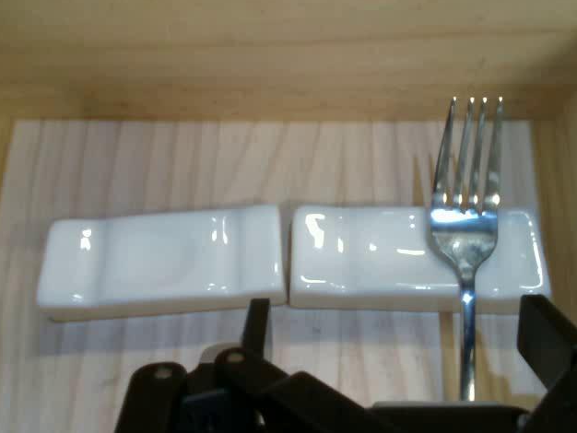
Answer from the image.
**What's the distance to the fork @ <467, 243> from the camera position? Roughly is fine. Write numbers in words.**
twenty-three centimetres

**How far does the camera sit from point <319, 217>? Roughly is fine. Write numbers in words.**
twenty-four centimetres

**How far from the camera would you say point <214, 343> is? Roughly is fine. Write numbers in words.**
twenty-five centimetres

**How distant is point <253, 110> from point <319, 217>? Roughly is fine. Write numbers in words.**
seven centimetres

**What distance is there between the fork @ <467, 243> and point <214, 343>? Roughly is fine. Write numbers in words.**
twelve centimetres

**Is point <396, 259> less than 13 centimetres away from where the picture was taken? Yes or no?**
no

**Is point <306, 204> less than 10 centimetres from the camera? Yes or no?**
no

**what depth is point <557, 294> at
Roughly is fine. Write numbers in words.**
twenty-four centimetres

